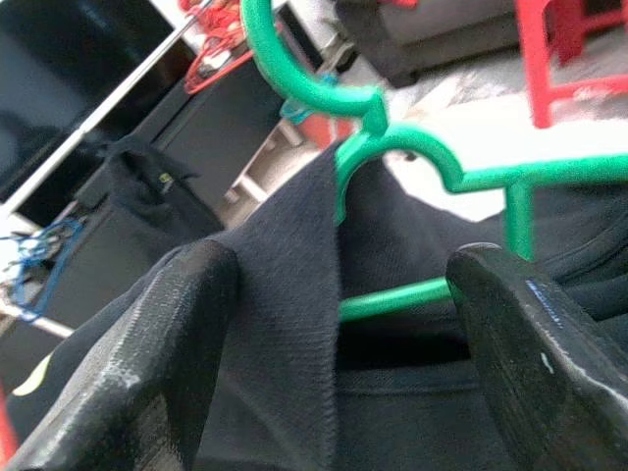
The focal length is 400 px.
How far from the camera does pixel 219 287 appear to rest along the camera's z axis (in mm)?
83

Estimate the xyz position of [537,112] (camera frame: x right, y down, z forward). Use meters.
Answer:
(0.589, -0.327, 1.048)

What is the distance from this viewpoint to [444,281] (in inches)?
4.02

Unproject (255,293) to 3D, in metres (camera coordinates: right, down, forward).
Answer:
(-0.015, 0.014, 0.096)

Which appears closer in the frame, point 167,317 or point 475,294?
point 167,317

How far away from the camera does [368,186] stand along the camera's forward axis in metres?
0.11

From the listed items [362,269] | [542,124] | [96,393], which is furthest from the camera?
[542,124]

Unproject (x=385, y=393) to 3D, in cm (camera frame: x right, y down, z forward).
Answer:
(1.9, 4.3, 10.7)

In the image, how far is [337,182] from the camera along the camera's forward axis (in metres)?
0.09

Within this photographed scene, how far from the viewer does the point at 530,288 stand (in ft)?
0.23

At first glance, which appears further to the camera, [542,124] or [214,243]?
[542,124]

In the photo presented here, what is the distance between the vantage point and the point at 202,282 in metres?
0.07

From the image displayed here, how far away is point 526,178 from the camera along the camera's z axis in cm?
10.1

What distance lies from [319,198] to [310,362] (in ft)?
0.12

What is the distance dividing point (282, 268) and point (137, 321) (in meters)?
0.04

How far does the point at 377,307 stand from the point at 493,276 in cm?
3.5

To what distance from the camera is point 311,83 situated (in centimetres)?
9.5

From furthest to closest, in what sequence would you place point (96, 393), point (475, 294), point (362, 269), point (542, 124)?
point (542, 124)
point (362, 269)
point (475, 294)
point (96, 393)

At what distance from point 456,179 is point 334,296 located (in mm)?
44

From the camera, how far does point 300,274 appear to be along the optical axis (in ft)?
0.30

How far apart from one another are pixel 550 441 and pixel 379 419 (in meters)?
0.05

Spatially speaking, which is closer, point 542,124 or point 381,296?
point 381,296
